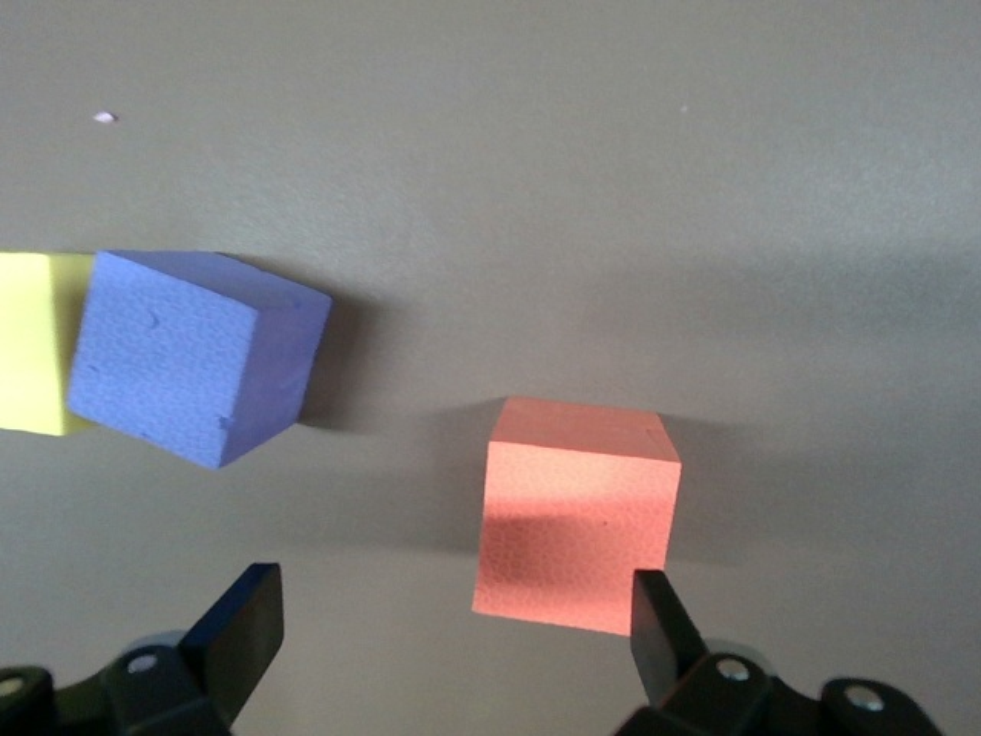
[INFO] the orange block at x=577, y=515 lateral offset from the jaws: 3.6 centimeters right.
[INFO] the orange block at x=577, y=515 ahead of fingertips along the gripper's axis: 2.3 centimeters.
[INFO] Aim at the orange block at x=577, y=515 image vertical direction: Up.
